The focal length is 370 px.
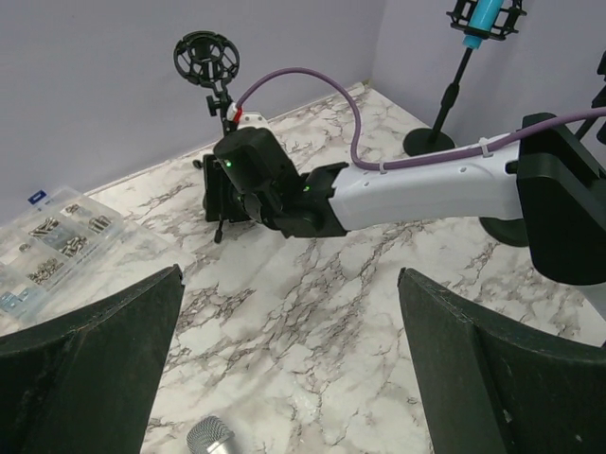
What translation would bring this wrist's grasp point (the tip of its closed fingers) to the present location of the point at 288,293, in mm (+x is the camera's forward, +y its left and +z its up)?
(408, 20, -75)

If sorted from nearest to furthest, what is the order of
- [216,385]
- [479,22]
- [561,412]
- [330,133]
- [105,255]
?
[561,412] < [216,385] < [479,22] < [105,255] < [330,133]

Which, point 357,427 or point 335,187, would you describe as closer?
point 335,187

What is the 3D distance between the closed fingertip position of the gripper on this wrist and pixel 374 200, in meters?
0.238

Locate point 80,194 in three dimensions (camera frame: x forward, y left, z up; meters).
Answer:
(0.608, 0.372, 0.062)

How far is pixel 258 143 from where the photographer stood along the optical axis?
402 millimetres

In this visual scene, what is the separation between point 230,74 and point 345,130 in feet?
1.111

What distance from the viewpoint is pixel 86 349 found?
86 millimetres

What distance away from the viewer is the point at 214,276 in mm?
567

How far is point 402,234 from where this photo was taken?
0.645 m

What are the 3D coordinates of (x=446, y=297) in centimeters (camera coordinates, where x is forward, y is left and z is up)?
(10.8, -4.1, -1.9)

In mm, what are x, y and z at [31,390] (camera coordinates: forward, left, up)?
(69, 52, -30)

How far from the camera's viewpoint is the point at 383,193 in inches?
14.15

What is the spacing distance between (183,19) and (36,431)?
2.095 feet

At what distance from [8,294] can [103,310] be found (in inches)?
21.98

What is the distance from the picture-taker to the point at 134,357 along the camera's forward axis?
0.110 m

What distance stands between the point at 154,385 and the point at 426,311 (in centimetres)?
9.3

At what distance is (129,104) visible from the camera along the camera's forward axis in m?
0.603

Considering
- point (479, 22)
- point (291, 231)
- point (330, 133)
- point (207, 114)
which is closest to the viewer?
point (291, 231)

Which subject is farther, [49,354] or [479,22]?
[479,22]

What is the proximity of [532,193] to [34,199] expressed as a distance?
68.4 cm

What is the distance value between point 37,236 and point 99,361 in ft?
1.977

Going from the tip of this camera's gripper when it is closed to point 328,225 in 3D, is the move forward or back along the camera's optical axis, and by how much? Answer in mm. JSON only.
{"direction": "forward", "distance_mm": 266}

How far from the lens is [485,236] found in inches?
25.81

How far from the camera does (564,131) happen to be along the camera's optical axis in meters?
0.303

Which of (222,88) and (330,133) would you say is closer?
(222,88)

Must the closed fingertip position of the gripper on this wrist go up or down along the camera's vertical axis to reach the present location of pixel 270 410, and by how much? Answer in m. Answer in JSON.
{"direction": "down", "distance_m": 0.203}
